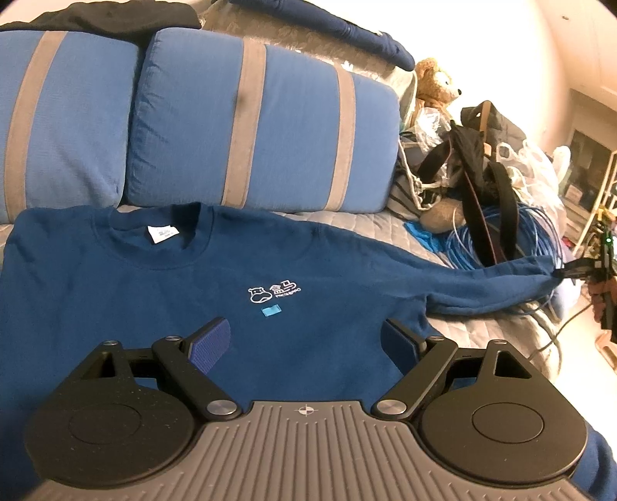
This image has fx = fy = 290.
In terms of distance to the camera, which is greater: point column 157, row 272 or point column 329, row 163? point column 329, row 163
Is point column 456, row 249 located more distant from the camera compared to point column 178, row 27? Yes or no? Yes.
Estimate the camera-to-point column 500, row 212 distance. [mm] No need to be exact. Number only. 567
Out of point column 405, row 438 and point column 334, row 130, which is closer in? point column 405, row 438
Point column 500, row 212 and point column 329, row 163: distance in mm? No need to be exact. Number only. 431
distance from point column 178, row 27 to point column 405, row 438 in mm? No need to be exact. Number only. 567
